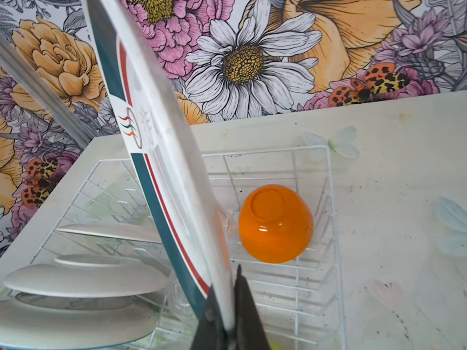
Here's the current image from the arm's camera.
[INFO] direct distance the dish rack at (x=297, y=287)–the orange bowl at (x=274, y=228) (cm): 8.6
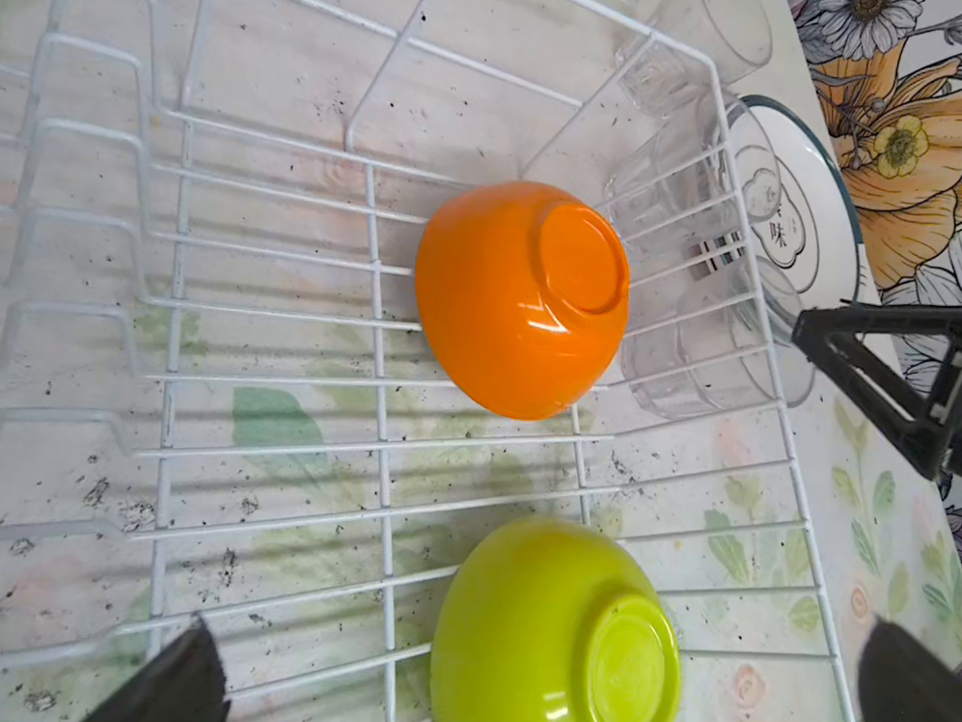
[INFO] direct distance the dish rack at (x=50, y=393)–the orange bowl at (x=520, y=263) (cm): 18.1
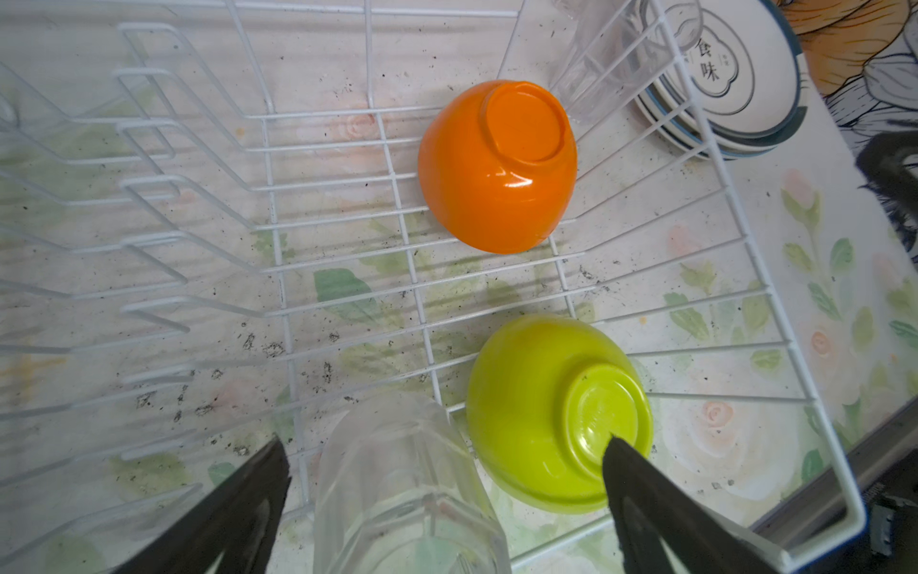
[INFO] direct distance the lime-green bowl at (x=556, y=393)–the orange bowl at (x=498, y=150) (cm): 12.8
